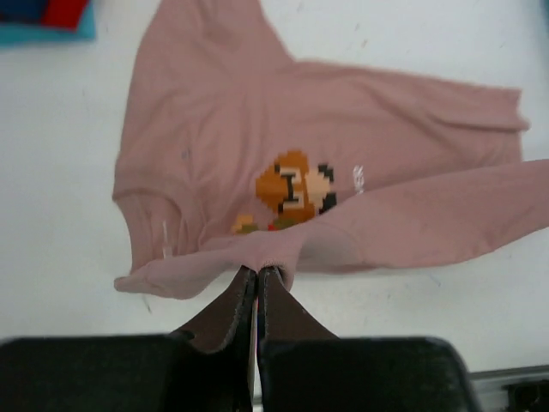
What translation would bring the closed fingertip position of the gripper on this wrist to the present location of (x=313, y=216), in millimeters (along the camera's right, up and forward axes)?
(53, 14, 306)

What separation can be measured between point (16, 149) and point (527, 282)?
736mm

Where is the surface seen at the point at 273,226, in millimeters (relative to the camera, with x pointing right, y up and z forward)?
(-9, -23, 442)

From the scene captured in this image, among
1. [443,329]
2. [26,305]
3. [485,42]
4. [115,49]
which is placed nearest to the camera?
[26,305]

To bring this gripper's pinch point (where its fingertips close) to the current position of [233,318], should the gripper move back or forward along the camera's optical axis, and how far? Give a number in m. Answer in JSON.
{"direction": "back", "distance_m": 0.064}

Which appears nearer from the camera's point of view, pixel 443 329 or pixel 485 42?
pixel 443 329

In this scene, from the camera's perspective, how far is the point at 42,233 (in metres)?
0.398

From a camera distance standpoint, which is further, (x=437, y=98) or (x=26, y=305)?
(x=437, y=98)

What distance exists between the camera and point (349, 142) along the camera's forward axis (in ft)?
1.568

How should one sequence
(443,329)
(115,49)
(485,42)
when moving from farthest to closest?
(485,42), (443,329), (115,49)

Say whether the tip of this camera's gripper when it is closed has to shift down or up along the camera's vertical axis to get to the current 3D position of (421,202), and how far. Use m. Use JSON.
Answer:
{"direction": "up", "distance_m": 0.033}

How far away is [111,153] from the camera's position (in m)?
0.421

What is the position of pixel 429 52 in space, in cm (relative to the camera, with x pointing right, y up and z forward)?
(23.6, 24.6, 52.3)

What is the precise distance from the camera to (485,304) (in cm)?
49.4

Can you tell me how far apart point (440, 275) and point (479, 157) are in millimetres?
195

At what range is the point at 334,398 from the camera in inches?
1.19

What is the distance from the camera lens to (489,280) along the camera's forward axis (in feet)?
1.638

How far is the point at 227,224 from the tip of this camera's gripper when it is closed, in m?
0.293

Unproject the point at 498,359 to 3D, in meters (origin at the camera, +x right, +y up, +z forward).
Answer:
(0.323, -0.222, 0.489)

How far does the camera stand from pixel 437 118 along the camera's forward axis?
50.8 cm

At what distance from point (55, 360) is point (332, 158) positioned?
0.457m

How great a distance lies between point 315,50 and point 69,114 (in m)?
0.344

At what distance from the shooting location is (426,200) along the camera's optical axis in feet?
1.365

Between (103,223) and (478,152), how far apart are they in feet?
1.801

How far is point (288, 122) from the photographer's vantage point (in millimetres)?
465

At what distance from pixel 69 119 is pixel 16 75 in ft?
0.269

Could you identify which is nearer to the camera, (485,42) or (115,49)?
(115,49)
